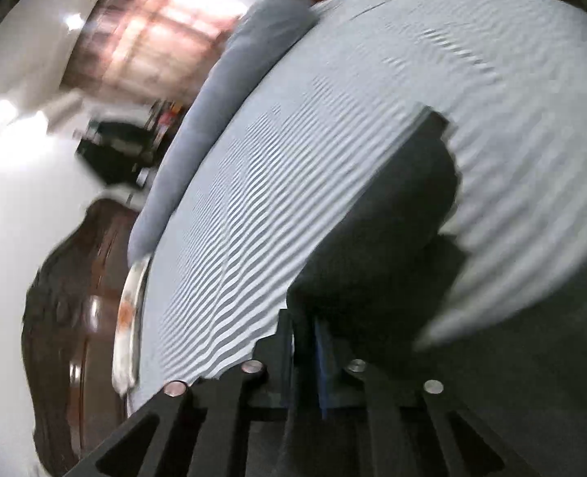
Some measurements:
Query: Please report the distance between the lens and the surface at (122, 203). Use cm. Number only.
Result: 175.6
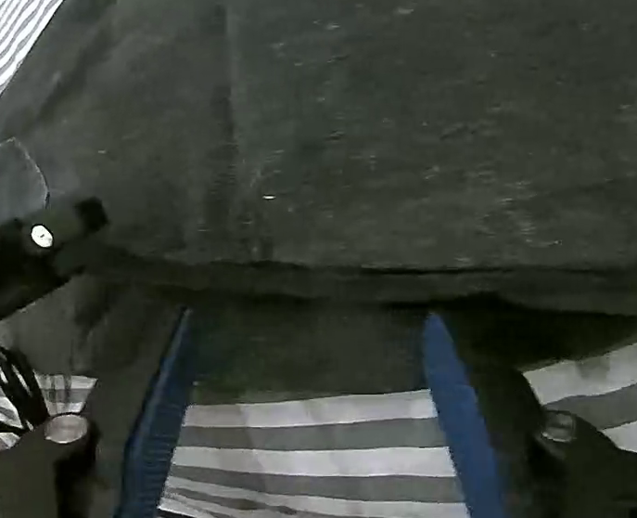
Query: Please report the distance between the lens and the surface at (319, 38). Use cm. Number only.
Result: 13.5
